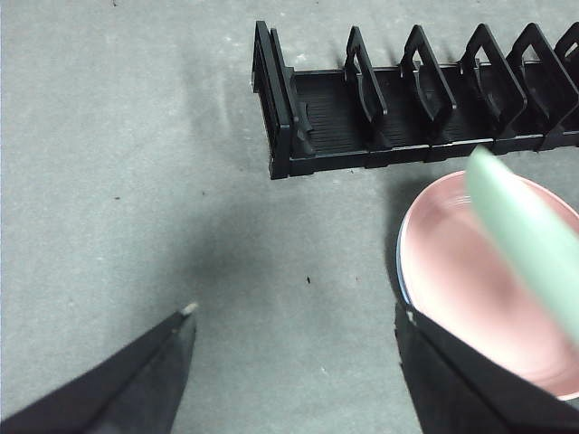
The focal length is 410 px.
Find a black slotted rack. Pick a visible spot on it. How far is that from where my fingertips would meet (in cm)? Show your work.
Where the fingertips would meet: at (299, 316), depth ≈ 12.3 cm
Black slotted rack: at (407, 108), depth ≈ 42.1 cm
Ahead = object depth - fingertip depth = 42.1 - 12.3 = 29.8 cm
Right of the fingertips ≈ 11.3 cm
Down from the fingertips ≈ -14.1 cm
Distance = sqrt(ahead^2 + right^2 + down^2) = sqrt(29.8^2 + 11.3^2 + (-14.1)^2) = 34.9 cm
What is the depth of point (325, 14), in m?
0.495
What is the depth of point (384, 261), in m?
0.367
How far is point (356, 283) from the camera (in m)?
0.354
